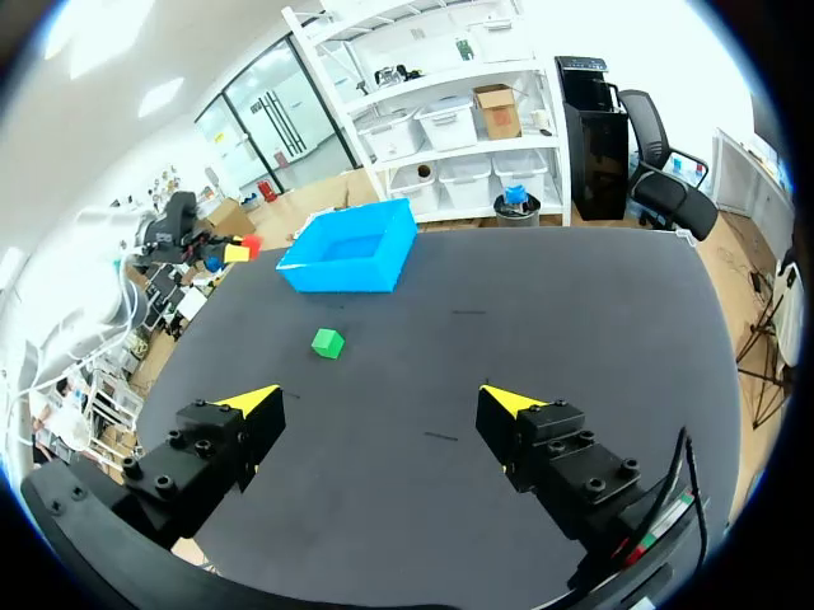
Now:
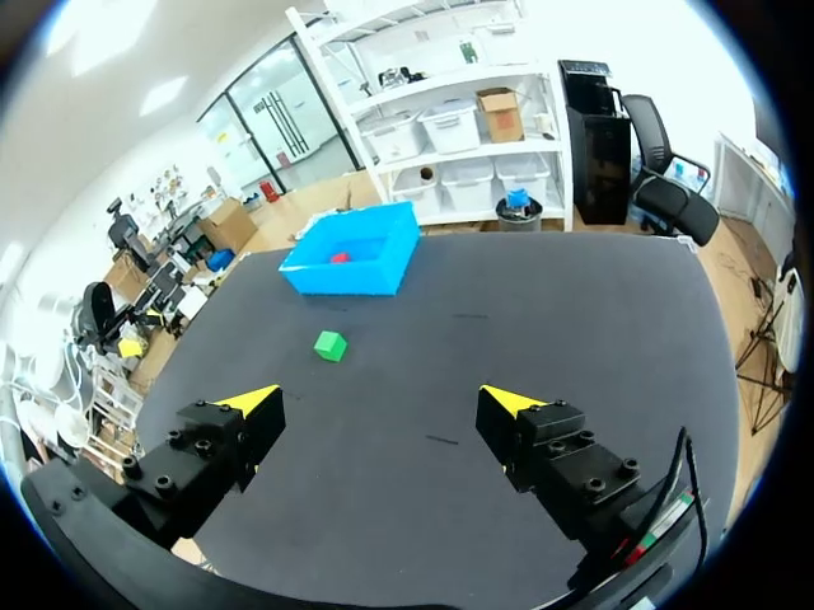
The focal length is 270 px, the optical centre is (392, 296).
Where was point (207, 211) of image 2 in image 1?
[206, 212]
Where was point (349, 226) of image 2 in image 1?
[345, 224]
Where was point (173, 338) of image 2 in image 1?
[173, 340]
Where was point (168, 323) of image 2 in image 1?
[168, 324]
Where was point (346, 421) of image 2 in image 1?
[344, 419]
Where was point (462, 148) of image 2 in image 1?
[459, 145]
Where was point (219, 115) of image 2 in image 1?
[216, 115]
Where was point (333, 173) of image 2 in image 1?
[331, 172]
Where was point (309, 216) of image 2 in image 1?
[307, 215]
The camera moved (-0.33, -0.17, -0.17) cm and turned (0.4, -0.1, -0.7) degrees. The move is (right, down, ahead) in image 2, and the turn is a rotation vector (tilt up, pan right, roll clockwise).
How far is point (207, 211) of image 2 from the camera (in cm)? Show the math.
Same point in image 1: (206, 212)
Lens distortion: too large to triangulate
Estimated depth ≈ 289.8 cm
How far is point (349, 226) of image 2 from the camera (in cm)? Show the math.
Same point in image 1: (345, 224)
Lens distortion: small
Corrected for the turn = (345, 224) rotated by (-0.4, 0.1, 0.7) degrees = (346, 225)
Shift in x = 346 − 349 = -3 px, too small to triangulate
Estimated depth ≈ 54.6 cm
